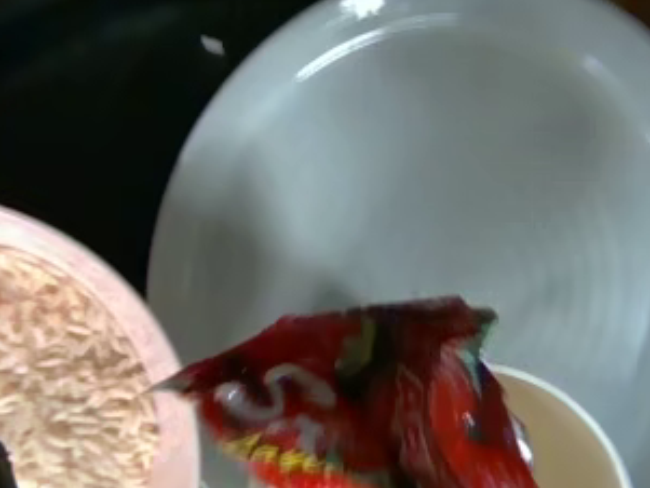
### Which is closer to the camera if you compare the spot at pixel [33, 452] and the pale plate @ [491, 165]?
It's the spot at pixel [33, 452].

